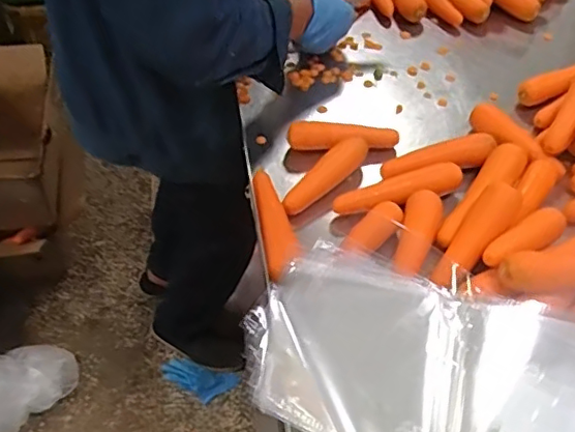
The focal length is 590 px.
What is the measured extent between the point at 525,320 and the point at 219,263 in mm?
734

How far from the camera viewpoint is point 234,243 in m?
1.229

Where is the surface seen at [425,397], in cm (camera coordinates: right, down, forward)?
(14.2, 18.6, 59.8)

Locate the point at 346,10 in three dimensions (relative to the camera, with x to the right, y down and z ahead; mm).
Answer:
(94, -323, 957)

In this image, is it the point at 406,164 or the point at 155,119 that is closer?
the point at 406,164

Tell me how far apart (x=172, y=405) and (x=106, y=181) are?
815 millimetres

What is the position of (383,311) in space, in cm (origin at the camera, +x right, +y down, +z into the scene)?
(10.5, 10.5, 64.4)

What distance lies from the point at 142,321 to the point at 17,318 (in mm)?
341

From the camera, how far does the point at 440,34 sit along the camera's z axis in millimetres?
1071

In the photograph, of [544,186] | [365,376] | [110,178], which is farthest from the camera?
[110,178]

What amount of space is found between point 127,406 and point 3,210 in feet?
1.893

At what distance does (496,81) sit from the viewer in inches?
39.18

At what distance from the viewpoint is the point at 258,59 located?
0.839 m

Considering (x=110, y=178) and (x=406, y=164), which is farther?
(x=110, y=178)

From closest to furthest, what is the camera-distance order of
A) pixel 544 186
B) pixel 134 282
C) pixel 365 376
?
pixel 365 376 < pixel 544 186 < pixel 134 282

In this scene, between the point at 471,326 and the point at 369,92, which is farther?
the point at 369,92

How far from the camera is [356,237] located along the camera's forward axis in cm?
72.0

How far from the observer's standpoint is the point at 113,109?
3.083ft

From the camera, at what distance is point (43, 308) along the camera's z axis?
1.604 metres

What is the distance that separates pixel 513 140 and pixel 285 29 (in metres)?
0.357

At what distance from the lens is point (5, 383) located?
4.474ft

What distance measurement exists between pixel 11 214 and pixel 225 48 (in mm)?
956

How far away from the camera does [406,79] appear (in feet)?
3.219
